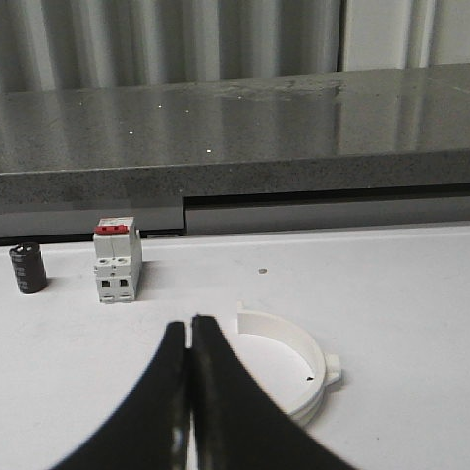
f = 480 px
the black cylinder estimated length = 5.3cm.
the black cylinder measured width = 2.7cm.
